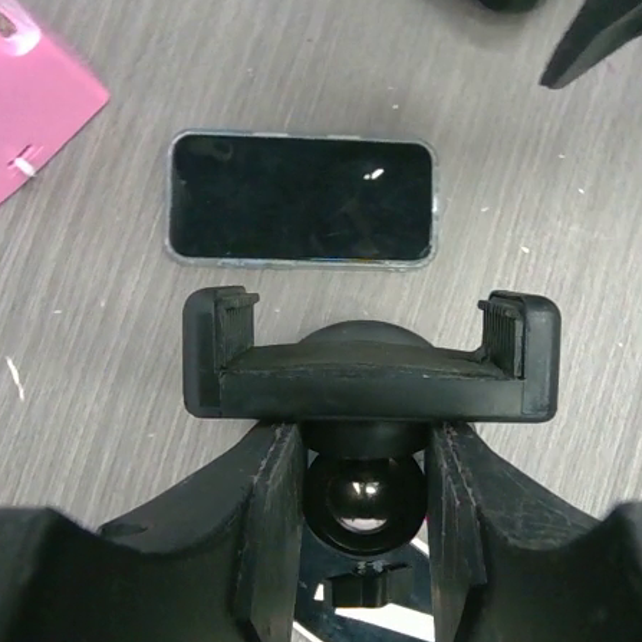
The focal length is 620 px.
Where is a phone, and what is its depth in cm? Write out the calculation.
Location: (285, 200)
Endpoints: (168, 197), (436, 204)
Size in the image = sqrt((436 - 168)^2 + (204 - 197)^2) = 268 px
True size: about 14.9 cm
Distance from the camera = focal length * true size / size in the image = 620 * 14.9 / 268 = 34.5 cm
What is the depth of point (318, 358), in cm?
12.5
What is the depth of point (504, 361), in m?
0.124
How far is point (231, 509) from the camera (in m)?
0.080
